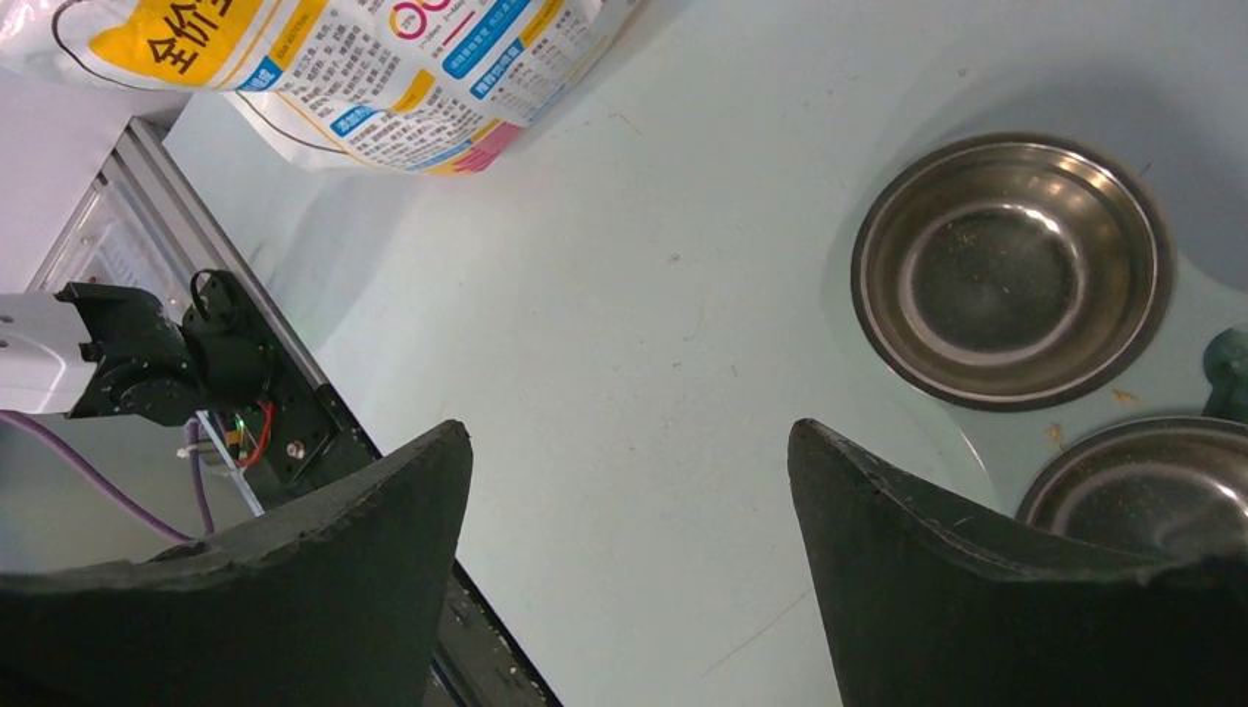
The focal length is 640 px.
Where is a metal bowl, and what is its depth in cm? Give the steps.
Pixel: (1016, 249)
Edges: (1013, 134), (1013, 408)
Size in the image = 408 - 134 = 274 px
Physical size ~ 12.9 cm
Distance = focal length * physical size / size in the image = 640 * 12.9 / 274 = 30.1 cm
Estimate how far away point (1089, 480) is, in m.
0.300
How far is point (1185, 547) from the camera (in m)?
0.298
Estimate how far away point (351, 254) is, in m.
0.515
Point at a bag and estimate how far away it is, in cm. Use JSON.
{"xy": [383, 84], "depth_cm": 32.0}
